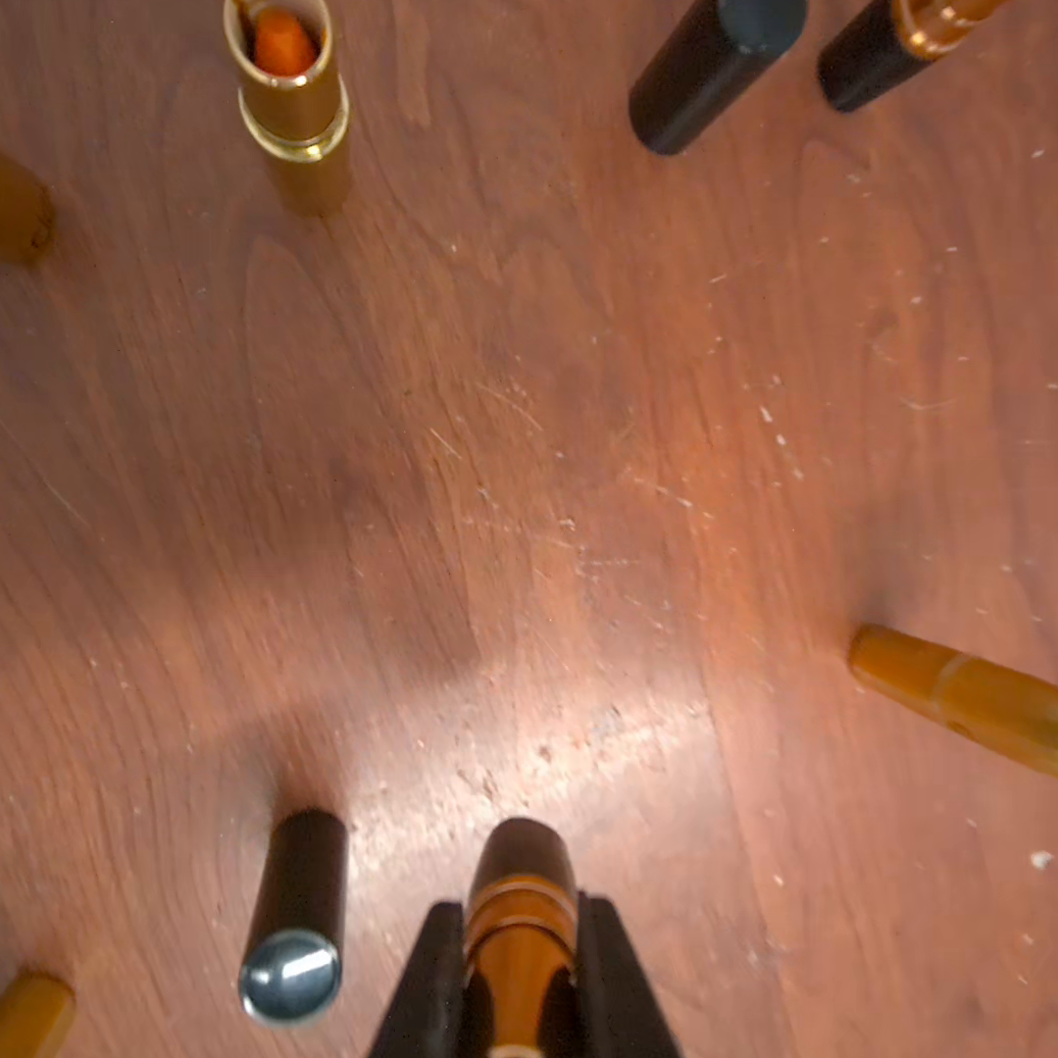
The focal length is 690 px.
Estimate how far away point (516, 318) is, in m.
0.177
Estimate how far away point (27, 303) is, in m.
0.154
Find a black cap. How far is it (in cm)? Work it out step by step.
Pixel: (741, 23)
Edge pixels: (680, 22), (756, 77)
Apparent size = √((756 − 680)² + (77 − 22)²) = 94 px
Real size ≈ 2.0 cm
Depth = focal length × real size / apparent size = 690 × 2.0 / 94 = 14.7 cm
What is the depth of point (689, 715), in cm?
20.1
